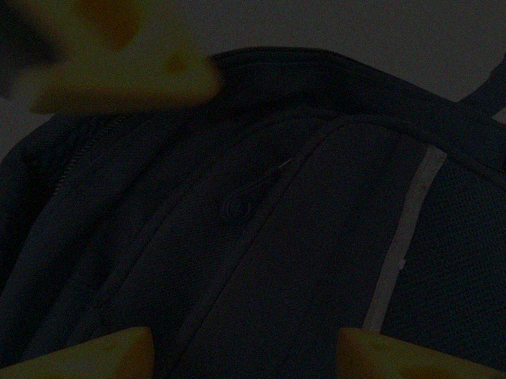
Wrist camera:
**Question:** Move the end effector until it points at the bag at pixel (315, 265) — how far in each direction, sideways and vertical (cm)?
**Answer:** Right: 2.5cm, up: 0.2cm.

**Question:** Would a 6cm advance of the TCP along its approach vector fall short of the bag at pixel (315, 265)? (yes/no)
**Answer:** No.

